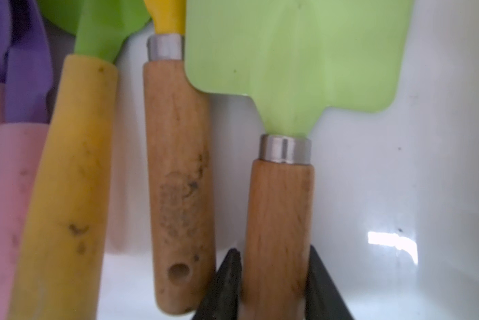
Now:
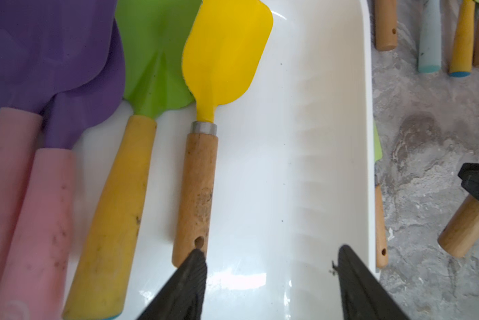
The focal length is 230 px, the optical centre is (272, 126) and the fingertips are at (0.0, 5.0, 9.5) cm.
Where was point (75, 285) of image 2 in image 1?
[8, 317]
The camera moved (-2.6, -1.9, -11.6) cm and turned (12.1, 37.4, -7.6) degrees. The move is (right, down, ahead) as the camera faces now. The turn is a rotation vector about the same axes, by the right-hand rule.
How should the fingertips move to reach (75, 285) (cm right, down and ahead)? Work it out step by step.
Match in image 1: (8, 317)
Lens distortion: small
Corrected for the turn = (8, 317) rotated by (-12.1, -37.4, 7.6) degrees = (4012, -1649)
Disparity in x = 4012 - 75 = 3937 px
Pixels from centre = 4012 - 272 = 3740 px
Depth = (focal length * move right - pixels from centre * move ahead) / disparity = (230 * (-2.6) - 3740 * (-11.6)) / 3937 = (-598 - (-43384)) / 3937 = 42786 / 3937 = 10.9 cm
Right of the camera ≈ -9.4 cm
Down from the camera ≈ 7.0 cm
From the fingertips = (right, down, depth) - fingertips = (-9.4, 7.0, 10.9) - (0.0, 5.0, 9.5) = (-9.4, 2.0, 1.4) cm
If I closed now, would that point be between the fingertips? no
